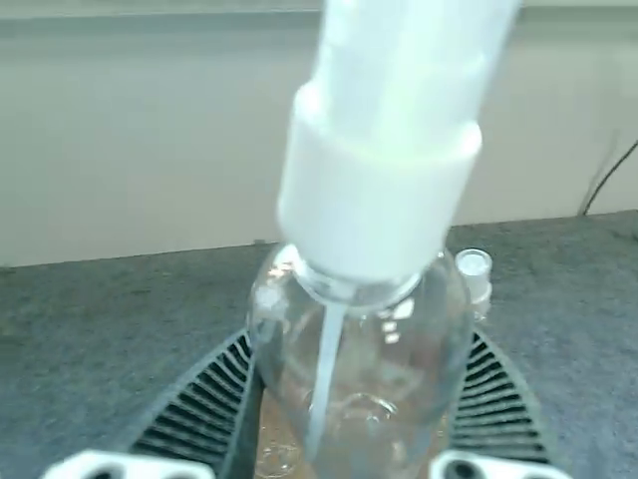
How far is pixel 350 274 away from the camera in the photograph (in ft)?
0.241

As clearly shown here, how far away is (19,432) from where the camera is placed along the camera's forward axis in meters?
0.316

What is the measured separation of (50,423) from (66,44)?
12.13 inches

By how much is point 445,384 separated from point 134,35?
0.410 metres

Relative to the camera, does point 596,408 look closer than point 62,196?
Yes

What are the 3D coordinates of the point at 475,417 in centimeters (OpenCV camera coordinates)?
(2.8, 3.5, 8.8)

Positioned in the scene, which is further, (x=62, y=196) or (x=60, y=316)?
(x=62, y=196)

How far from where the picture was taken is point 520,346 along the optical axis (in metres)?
0.372

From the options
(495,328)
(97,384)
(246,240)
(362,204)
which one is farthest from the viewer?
(246,240)

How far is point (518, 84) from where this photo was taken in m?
0.452

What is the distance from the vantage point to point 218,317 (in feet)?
1.346

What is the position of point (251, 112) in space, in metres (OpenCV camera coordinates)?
(-0.076, -0.124, 0.436)

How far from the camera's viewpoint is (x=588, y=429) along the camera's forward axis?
1.004 feet

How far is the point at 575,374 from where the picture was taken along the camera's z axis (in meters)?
0.346

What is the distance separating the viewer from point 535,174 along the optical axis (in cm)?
51.0

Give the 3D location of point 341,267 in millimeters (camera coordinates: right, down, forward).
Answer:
(2, 4, 73)

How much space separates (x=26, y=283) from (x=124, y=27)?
27.3 centimetres

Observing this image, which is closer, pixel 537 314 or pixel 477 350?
pixel 477 350

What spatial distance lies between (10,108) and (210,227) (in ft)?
0.687

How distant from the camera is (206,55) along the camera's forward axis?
1.328ft

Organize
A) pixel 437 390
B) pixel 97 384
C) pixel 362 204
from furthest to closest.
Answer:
pixel 97 384, pixel 437 390, pixel 362 204

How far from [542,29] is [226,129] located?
1.033 ft

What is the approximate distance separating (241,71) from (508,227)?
34.3cm
